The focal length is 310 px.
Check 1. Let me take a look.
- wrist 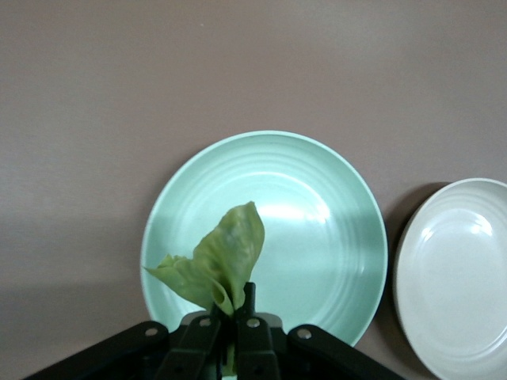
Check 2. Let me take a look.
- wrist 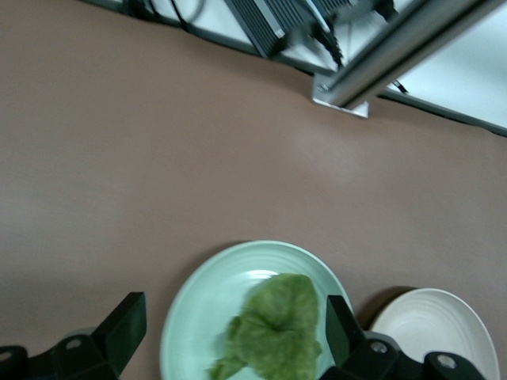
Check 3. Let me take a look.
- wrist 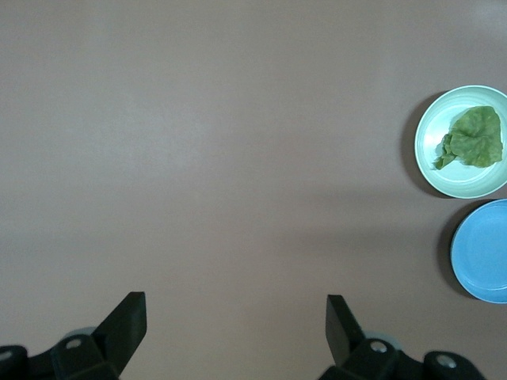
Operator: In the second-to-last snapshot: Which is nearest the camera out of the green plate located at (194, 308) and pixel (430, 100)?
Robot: The green plate located at (194, 308).
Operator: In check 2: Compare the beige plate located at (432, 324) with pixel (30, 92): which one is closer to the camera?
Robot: Pixel (30, 92).
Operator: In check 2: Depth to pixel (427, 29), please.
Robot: About 261 mm.
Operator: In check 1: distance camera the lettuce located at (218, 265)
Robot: About 144 mm.
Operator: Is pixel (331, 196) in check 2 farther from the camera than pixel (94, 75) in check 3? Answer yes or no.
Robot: No.
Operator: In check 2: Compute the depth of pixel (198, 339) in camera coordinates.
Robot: About 297 mm.
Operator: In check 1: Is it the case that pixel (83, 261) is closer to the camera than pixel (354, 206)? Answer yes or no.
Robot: Yes.
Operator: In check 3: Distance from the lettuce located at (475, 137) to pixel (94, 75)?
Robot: About 690 mm.
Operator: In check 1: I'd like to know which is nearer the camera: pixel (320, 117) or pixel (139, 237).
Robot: Pixel (139, 237).
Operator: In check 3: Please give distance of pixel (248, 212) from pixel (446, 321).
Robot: About 442 mm.
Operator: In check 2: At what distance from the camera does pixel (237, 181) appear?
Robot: About 345 mm.
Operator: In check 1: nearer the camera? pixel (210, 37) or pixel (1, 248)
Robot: Pixel (1, 248).
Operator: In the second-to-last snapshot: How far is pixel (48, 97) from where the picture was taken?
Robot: About 301 mm.
